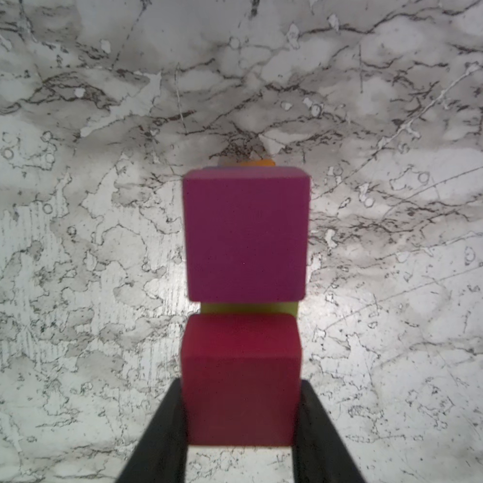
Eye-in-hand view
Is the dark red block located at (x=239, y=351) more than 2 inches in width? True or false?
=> false
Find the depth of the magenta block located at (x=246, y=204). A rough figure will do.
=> 3 inches
